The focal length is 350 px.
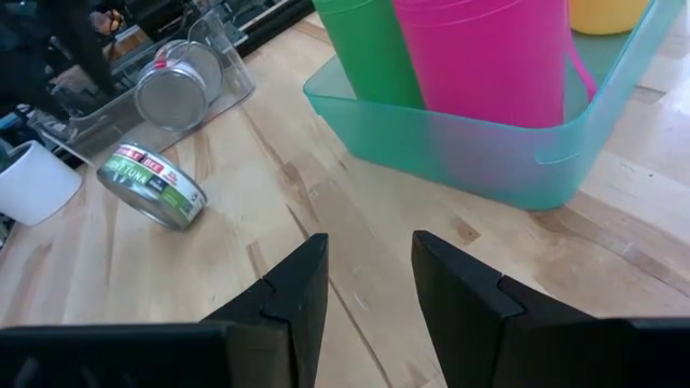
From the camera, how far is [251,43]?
0.580m

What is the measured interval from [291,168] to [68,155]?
0.440m

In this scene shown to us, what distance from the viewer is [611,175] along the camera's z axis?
0.622ft

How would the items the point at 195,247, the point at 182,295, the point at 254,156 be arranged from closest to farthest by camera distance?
1. the point at 182,295
2. the point at 195,247
3. the point at 254,156

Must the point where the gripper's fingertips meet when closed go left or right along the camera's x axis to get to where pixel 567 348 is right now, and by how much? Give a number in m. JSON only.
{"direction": "right", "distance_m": 0.018}

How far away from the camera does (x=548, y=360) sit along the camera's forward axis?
48 mm

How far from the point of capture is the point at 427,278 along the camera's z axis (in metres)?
0.091

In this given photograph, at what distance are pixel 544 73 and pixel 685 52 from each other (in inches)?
5.78

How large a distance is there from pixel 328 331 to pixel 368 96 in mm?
156

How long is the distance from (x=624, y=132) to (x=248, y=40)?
1.758 ft

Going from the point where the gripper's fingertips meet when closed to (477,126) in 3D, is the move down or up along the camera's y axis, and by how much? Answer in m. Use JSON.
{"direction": "up", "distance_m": 0.050}

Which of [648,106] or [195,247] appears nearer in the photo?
[648,106]

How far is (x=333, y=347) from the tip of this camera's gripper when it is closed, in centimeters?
10.5

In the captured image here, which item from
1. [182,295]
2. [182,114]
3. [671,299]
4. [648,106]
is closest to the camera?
[671,299]

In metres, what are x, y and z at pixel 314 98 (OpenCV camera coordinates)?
(-0.020, -0.068, 0.251)

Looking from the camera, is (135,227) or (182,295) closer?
(182,295)

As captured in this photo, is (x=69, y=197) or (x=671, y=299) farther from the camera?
(x=69, y=197)

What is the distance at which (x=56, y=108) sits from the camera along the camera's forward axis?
0.709 feet

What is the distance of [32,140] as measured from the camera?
46.4 centimetres

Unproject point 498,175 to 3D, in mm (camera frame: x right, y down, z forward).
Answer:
(84, -10, 187)

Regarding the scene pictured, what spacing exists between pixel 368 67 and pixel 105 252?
0.320m

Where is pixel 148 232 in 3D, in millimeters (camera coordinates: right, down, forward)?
(-192, 39, 347)

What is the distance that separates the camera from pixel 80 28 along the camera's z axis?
0.221 metres

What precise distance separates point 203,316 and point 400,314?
140mm

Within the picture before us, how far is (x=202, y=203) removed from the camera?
1.016 ft

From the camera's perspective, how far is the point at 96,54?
229mm

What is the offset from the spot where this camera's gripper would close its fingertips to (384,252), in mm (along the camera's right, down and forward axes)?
(16, 18, 109)
